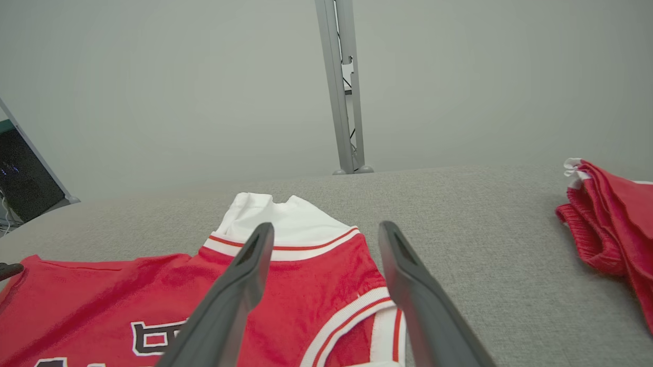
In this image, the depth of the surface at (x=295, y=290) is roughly 20.3 cm.
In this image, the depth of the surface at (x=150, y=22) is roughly 60.9 cm.
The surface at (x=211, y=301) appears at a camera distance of 6.7 cm.
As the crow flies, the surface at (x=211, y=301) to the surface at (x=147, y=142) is 86.1 cm.
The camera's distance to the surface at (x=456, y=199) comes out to 29.6 cm.
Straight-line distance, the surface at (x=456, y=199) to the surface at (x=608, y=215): 12.5 cm.
